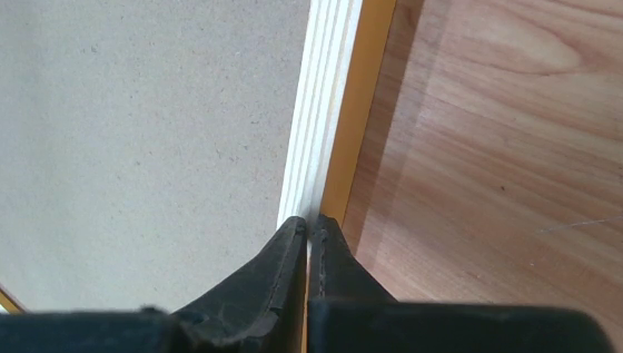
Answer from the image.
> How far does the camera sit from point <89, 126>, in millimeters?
~242 mm.
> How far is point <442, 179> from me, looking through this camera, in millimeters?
~139 mm.
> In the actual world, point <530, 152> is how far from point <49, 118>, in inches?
~9.8 in.
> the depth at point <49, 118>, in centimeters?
~26.6 cm.
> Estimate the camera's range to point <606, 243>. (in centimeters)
~11.8 cm.
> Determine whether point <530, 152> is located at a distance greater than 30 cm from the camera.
No.
